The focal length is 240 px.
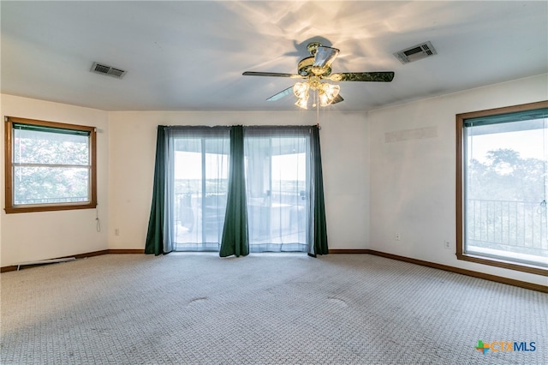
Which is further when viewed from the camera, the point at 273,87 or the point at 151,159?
the point at 151,159

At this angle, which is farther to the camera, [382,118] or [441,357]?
[382,118]

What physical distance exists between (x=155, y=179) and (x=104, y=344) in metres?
2.69

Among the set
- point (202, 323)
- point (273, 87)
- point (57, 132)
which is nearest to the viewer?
point (202, 323)

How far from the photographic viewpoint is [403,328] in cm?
208

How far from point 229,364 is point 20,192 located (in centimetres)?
400

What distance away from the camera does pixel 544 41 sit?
209cm

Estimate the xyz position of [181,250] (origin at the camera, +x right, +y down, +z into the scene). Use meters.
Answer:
(-1.61, 1.19, 4.20)

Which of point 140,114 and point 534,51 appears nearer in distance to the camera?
point 534,51

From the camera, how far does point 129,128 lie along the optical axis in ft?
13.9

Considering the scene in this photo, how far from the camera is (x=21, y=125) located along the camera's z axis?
3.49 m

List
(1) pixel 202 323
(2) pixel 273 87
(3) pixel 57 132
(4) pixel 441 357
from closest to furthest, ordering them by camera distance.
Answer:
(4) pixel 441 357, (1) pixel 202 323, (2) pixel 273 87, (3) pixel 57 132

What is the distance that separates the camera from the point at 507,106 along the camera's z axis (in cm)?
297

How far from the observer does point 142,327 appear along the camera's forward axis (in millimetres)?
2104

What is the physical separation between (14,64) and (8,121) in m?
1.40

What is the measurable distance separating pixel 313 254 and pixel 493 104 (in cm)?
321

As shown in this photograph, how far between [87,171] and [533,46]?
19.4ft

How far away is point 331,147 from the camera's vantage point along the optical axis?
4246 millimetres

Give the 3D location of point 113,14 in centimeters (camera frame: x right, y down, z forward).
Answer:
(-117, -122, 174)

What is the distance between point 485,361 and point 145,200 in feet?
15.3

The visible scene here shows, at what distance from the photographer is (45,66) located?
2.52 m

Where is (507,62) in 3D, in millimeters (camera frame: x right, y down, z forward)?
(2396, -1236, 2461)

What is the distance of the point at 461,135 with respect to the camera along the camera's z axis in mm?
3312
